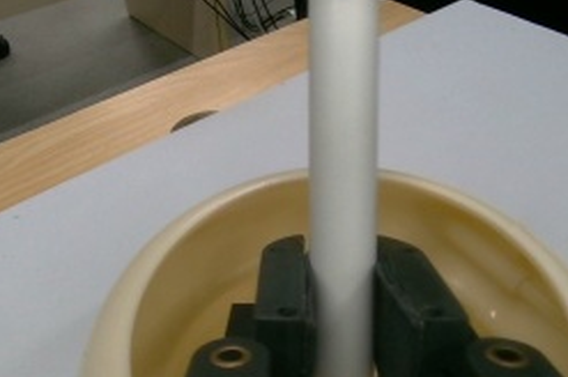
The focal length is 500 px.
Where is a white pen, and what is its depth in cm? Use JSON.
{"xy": [343, 148], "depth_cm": 8.5}
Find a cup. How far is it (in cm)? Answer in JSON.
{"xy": [143, 295], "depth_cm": 9.5}
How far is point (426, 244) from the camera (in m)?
0.11
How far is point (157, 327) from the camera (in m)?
0.10
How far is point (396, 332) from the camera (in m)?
0.08
